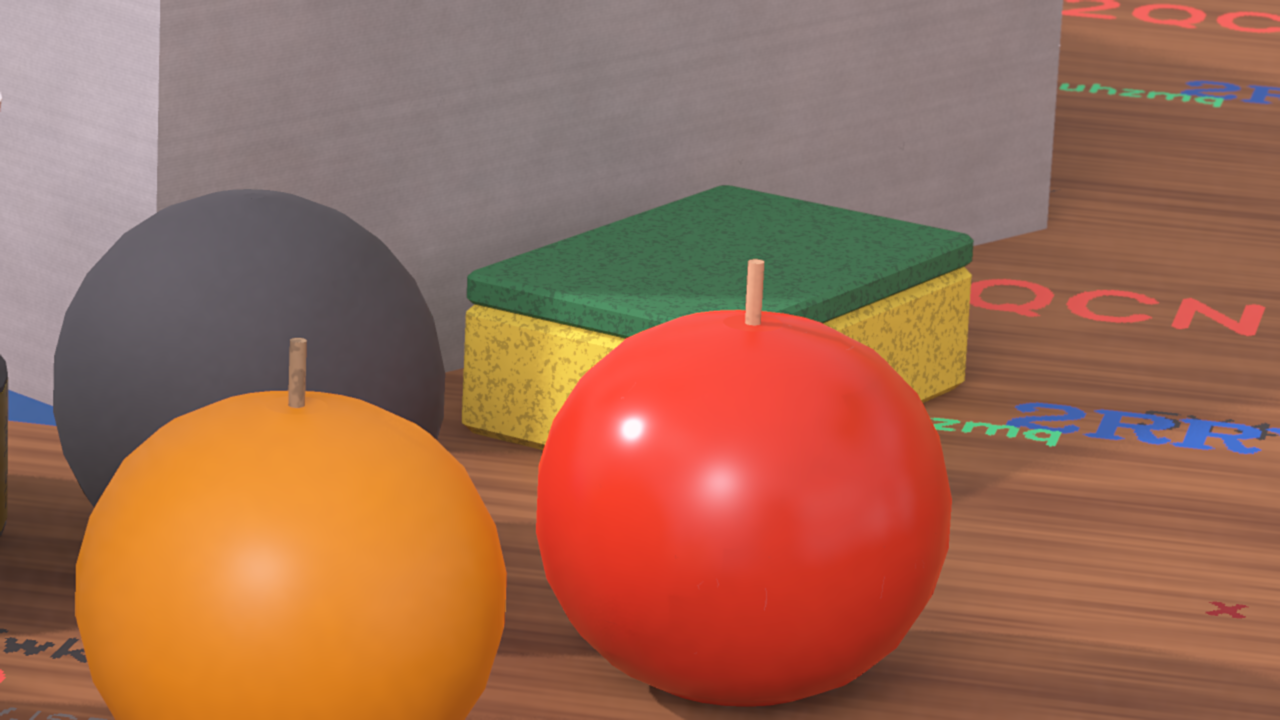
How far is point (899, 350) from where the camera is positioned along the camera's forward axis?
3.078 feet

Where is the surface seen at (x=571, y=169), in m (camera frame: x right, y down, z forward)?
(-0.014, -0.038, 0.973)

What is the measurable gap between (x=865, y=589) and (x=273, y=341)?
10.9cm

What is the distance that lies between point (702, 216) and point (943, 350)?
0.054m

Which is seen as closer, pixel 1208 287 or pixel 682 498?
pixel 682 498

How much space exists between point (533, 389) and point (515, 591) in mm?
81

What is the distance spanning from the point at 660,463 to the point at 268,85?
0.180 metres

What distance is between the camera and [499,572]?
734 millimetres

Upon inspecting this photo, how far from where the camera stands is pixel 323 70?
0.917 meters

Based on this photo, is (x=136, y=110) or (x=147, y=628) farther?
(x=136, y=110)

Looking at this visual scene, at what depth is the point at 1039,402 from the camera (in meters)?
0.959

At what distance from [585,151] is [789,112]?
0.060m

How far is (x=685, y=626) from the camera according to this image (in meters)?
0.761

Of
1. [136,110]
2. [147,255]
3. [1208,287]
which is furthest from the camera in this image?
[1208,287]

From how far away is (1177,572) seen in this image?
86.2cm

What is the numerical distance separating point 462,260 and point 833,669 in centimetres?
20.9

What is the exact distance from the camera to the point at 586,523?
765mm

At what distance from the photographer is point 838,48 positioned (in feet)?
3.356

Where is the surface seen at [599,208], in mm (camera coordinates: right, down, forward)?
(-8, -30, 981)

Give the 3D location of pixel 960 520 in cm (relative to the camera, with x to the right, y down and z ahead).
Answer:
(5.8, 2.9, 88.5)

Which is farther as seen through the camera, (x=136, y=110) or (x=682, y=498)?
(x=136, y=110)

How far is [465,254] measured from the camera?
37.66 inches

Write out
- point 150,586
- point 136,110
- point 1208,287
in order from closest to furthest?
point 150,586
point 136,110
point 1208,287
